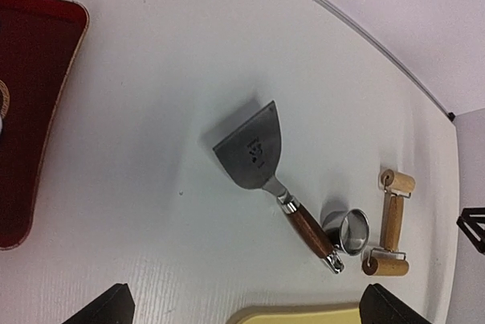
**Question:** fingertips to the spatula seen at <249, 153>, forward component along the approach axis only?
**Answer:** 19.3 cm along the approach axis.

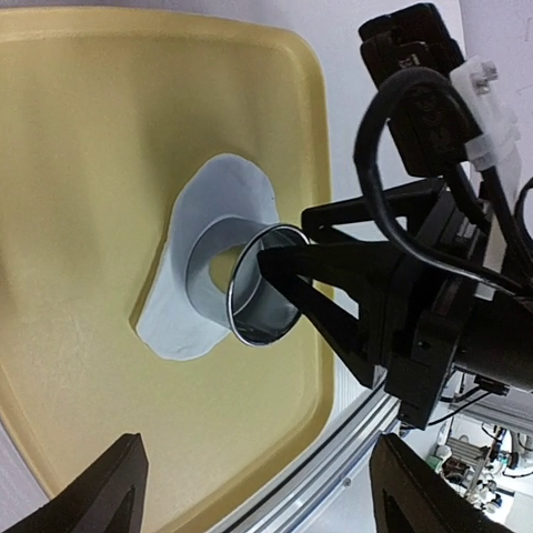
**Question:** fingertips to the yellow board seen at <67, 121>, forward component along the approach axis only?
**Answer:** 7.8 cm along the approach axis.

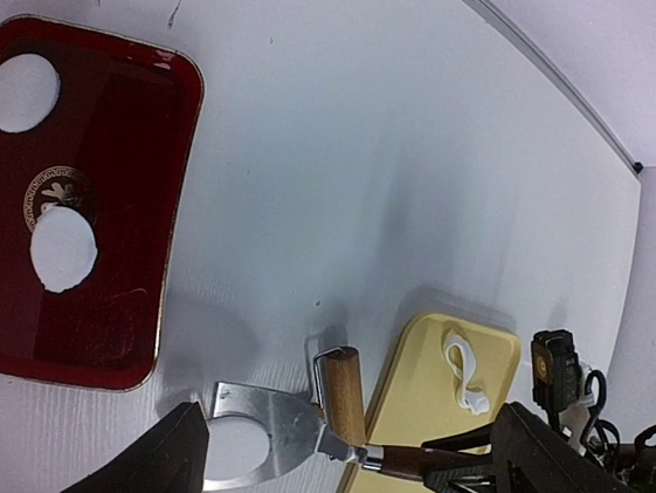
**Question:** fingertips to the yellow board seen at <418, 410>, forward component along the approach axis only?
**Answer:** 21.2 cm along the approach axis.

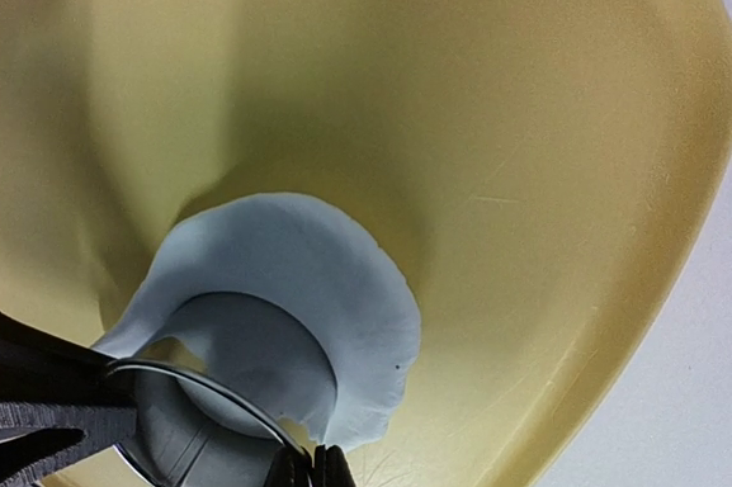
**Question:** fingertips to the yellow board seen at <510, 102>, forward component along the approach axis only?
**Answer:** 1.5 cm along the approach axis.

